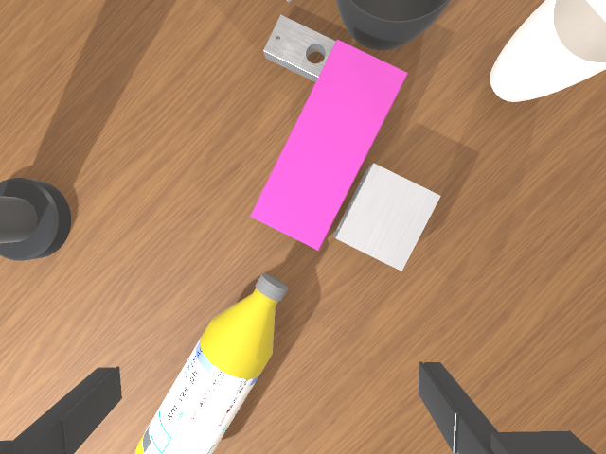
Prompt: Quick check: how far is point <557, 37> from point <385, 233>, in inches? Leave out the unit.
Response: 7.5

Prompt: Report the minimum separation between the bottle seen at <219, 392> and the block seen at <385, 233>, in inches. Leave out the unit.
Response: 2.7

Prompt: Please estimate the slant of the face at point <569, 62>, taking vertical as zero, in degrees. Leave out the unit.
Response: 0

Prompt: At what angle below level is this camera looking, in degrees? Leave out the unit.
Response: 87

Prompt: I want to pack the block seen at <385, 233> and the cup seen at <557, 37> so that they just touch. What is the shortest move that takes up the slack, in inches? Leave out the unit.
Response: 4.8

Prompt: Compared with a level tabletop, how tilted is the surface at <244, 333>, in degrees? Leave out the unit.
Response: 27

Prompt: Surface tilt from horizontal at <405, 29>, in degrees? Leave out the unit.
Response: 87

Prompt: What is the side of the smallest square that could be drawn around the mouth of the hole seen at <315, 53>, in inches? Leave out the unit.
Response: 0.8

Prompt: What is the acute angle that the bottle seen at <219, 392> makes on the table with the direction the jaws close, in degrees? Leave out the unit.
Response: 58

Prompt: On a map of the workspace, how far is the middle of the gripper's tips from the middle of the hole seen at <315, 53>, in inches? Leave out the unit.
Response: 8.7

